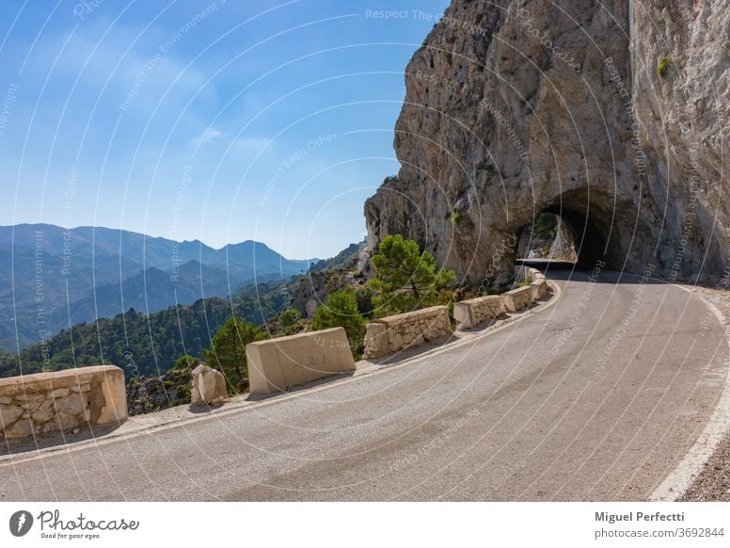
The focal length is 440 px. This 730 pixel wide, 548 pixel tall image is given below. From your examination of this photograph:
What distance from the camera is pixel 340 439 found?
5.18m

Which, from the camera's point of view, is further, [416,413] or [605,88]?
[605,88]

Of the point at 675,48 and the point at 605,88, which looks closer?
the point at 675,48

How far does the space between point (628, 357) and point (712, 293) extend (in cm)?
1085

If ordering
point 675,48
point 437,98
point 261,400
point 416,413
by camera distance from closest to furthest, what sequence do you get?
point 416,413, point 261,400, point 675,48, point 437,98

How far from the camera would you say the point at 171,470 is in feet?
15.0

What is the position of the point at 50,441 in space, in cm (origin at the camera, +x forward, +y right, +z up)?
(594, -421, -224)

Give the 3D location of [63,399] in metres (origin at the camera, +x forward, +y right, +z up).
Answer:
(6.28, -4.26, -1.78)

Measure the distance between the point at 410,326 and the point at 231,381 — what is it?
30.9m

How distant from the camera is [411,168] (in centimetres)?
5779

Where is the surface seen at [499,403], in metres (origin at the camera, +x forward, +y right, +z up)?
(6.10, 1.87, -1.79)

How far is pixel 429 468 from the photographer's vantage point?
4185 millimetres

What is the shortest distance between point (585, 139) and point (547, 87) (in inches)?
193

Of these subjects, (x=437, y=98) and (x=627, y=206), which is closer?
(x=627, y=206)

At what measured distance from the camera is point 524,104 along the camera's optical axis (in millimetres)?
34788

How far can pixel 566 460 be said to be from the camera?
413 centimetres

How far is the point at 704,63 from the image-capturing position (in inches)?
615

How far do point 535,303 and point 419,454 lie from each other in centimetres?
1451

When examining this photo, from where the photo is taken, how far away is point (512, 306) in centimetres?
1569

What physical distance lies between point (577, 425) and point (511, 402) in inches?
44.7

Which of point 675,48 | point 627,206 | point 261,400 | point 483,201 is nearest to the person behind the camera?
point 261,400

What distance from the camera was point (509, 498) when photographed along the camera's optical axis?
3.51 meters

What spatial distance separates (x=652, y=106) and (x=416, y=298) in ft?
53.8
